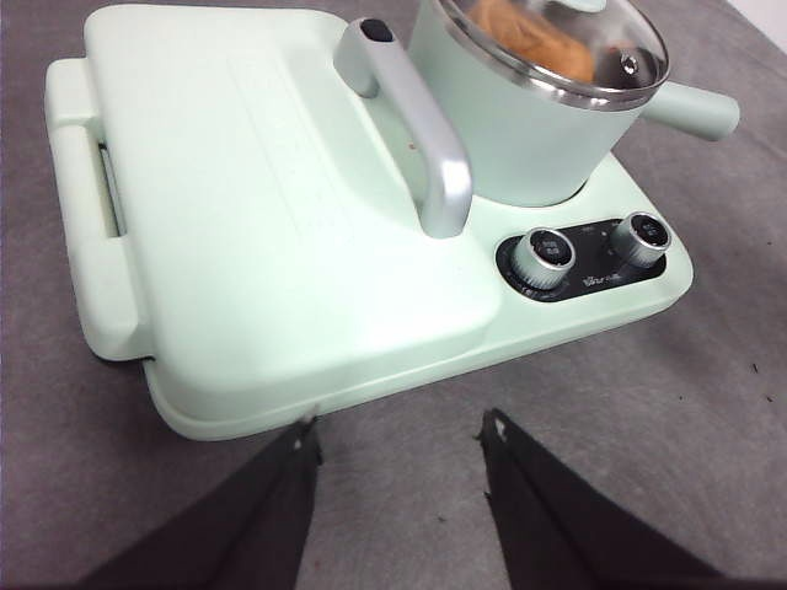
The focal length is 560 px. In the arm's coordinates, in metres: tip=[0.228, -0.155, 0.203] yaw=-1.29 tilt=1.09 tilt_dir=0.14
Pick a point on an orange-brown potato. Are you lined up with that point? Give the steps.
Orange-brown potato: pixel (531, 35)
Going straight down, the gripper lands: below the picture
Gap right in the picture ≈ 0.087 m
Gap up in the picture ≈ 0.285 m
Picture right, in the arm's axes = (cos(yaw), sin(yaw)) = (cos(-1.29), sin(-1.29)) = (0.277, -0.961)
Picture up, in the arm's axes = (-sin(yaw), cos(yaw)) = (0.961, 0.277)
Move = gap right × picture right + gap up × picture up = 0.087 × (0.277, -0.961) + 0.285 × (0.961, 0.277) = (0.298, -0.005) m
Goal = tip + move = (0.228, -0.155) + (0.298, -0.005) = (0.526, -0.160) m
Distance to move = √(0.298² + (-0.005)²) = 0.298 m
Lined up (within 0.02 m)? 0.298 ≥ 0.02, so no
